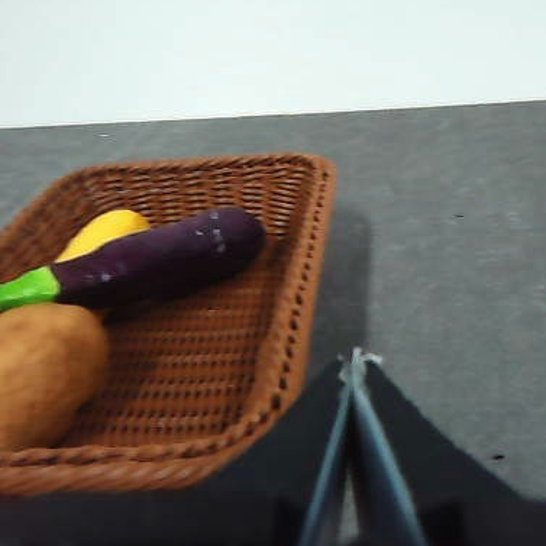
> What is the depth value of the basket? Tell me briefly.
Close to 35.0 cm.
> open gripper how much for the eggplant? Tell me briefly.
Something like 3.4 cm.
